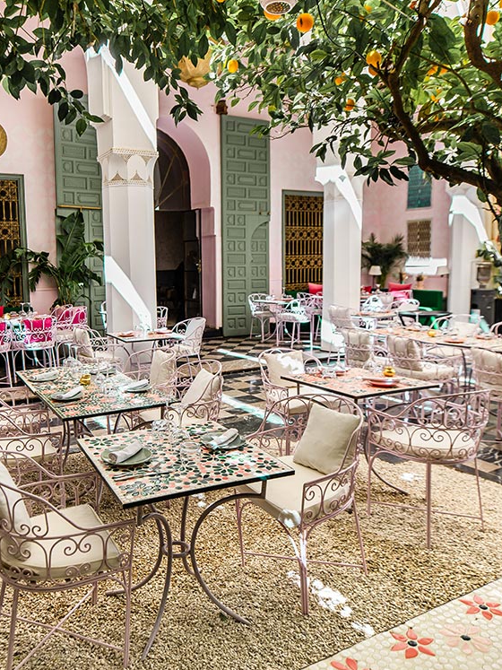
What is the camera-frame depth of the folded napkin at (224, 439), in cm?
268.4
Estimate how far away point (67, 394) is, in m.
3.639
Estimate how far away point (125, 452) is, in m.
2.475
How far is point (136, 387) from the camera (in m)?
3.839
